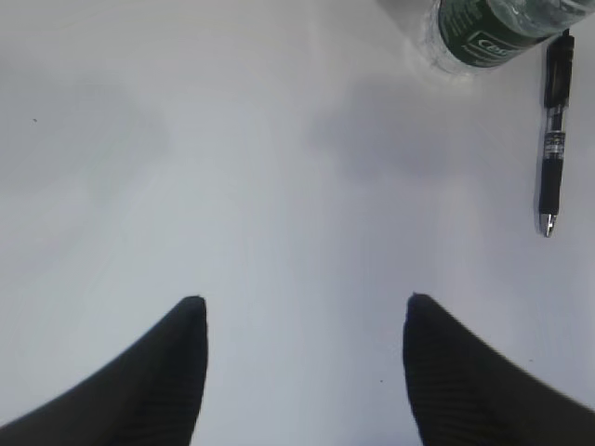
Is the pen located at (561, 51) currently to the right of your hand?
yes
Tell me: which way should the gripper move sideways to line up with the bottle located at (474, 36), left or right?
right
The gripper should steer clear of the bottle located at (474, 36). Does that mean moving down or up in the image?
down
